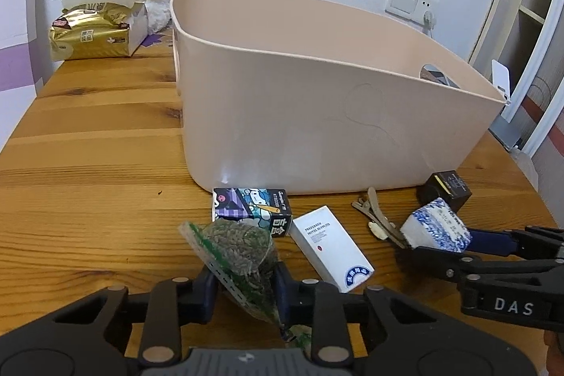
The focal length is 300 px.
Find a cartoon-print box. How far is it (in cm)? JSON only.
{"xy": [262, 208], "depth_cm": 18.8}
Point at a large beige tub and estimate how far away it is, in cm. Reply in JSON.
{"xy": [302, 94], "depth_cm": 14.3}
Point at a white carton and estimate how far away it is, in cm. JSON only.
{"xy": [322, 239], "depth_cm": 18.8}
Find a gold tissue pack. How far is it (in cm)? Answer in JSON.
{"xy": [100, 22], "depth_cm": 33.4}
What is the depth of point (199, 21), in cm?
26.5
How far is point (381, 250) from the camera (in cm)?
20.4
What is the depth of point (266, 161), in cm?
18.1
